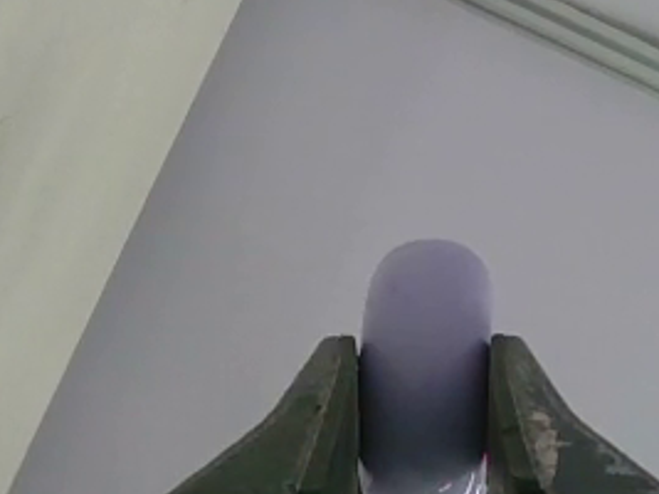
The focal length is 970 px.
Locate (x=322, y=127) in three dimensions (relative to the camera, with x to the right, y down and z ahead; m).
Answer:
(-0.005, -0.101, 0.820)

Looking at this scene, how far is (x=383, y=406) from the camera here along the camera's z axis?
0.465ft

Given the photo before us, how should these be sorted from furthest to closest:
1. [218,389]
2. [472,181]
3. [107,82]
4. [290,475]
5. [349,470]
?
[472,181] > [218,389] > [107,82] > [349,470] > [290,475]

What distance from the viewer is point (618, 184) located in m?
0.84

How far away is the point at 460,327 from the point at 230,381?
2.112ft

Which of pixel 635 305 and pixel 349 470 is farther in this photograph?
pixel 635 305

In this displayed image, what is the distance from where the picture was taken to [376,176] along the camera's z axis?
81.7 centimetres

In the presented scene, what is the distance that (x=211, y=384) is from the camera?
0.77 meters

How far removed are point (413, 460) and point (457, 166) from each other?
0.70 metres

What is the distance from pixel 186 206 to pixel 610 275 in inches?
14.38

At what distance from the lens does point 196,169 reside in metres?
0.80

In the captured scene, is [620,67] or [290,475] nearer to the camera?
[290,475]

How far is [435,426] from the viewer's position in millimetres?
139

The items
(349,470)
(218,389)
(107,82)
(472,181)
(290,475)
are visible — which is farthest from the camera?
(472,181)

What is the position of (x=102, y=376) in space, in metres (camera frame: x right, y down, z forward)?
(-0.172, 0.099, 0.764)

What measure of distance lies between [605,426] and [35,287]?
1.623ft

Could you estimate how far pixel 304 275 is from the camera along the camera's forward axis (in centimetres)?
79.5

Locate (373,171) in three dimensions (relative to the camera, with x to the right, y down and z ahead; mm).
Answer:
(39, -64, 817)

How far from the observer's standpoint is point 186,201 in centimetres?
79.5

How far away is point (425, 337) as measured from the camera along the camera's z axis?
0.465 feet

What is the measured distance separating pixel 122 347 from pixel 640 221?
1.481 ft

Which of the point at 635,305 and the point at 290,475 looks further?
the point at 635,305
